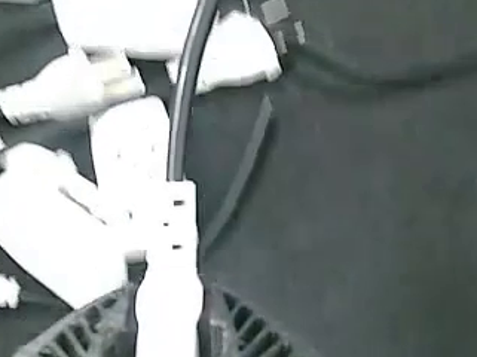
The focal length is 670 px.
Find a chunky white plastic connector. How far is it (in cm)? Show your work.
Location: (76, 85)
Edges: (1, 109), (128, 64)
Size in pixels = √((128 − 1)² + (109 − 64)²) = 135 px
Actual size ≈ 5.1 cm
Distance = focal length × actual size ÷ size in pixels = 670 × 5.1 ÷ 135 = 25.3 cm
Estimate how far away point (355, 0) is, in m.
0.262
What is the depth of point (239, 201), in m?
0.244
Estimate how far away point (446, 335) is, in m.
0.229
